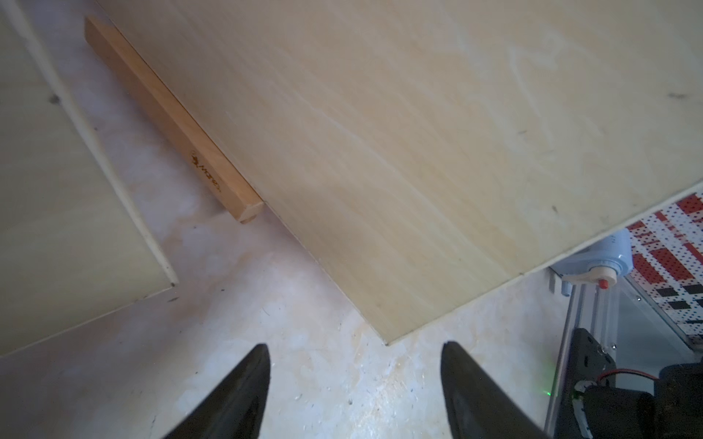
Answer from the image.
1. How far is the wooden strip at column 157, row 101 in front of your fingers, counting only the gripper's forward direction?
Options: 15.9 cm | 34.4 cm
15.9 cm
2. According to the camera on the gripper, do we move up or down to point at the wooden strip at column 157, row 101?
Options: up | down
up
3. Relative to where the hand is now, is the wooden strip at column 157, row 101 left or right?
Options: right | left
left
